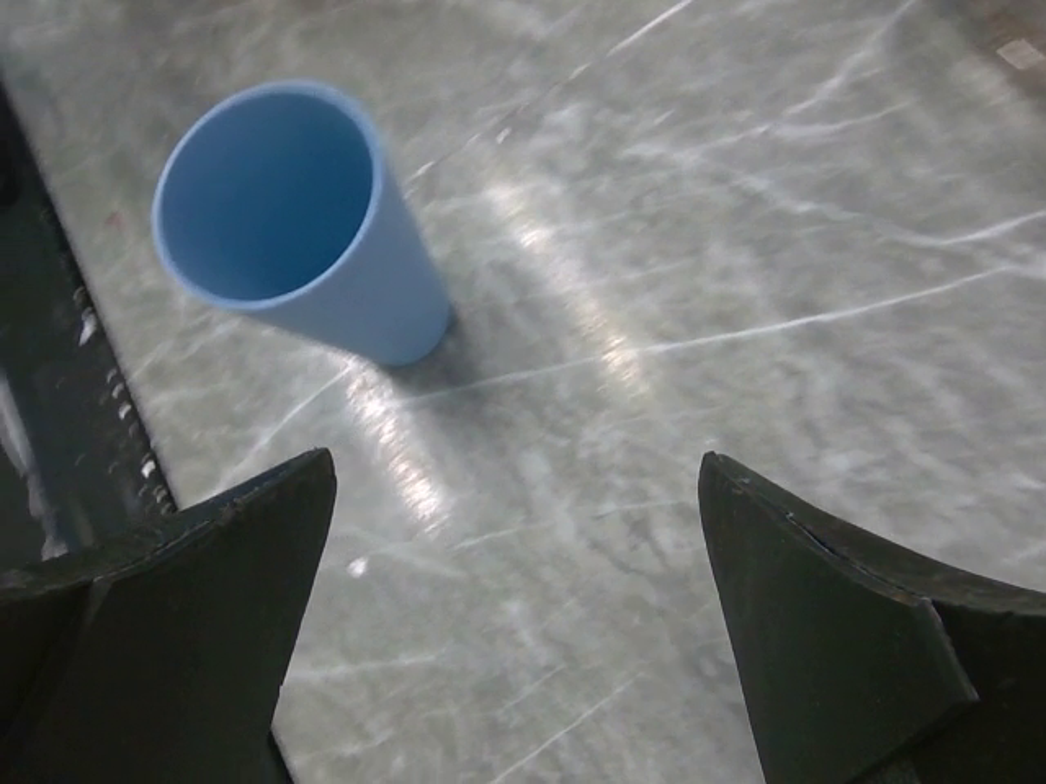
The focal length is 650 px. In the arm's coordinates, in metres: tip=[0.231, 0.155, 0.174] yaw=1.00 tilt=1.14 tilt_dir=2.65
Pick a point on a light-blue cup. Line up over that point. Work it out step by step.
Light-blue cup: at (285, 224)
Spot straight below the gripper: (583, 514)
Gap right in the picture ≈ -0.122 m
Gap up in the picture ≈ 0.121 m
Picture right, in the arm's axes = (cos(yaw), sin(yaw)) = (cos(1.00), sin(1.00)) = (0.540, 0.841)
Picture up, in the arm's axes = (-sin(yaw), cos(yaw)) = (-0.841, 0.540)
Move = gap right × picture right + gap up × picture up = -0.122 × (0.540, 0.841) + 0.121 × (-0.841, 0.540) = (-0.168, -0.037) m
Target = tip + move = (0.231, 0.155) + (-0.168, -0.037) = (0.063, 0.118) m
Distance to move = √((-0.168)² + (-0.037)²) = 0.172 m
Lined up to begin with (within 0.02 m)? 0.172 ≥ 0.02, so no
